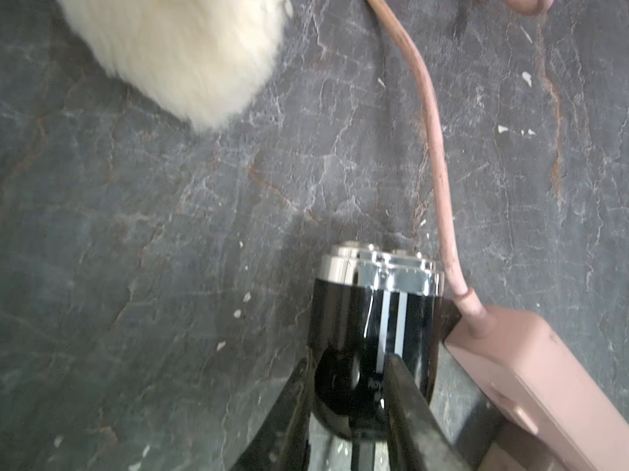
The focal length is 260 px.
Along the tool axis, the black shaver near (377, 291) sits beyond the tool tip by 9 millimetres.
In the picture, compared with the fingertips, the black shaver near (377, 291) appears higher.
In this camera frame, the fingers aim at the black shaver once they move up.
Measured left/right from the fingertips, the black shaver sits 10 millimetres to the right.
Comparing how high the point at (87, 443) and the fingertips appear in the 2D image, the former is lower.
